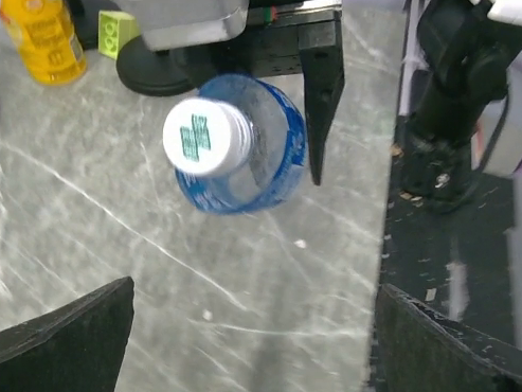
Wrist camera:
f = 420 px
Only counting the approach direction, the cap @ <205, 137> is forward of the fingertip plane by 5 cm.
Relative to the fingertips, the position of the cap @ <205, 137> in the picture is higher.
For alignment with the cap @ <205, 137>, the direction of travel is left.
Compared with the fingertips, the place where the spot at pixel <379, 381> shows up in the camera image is lower.
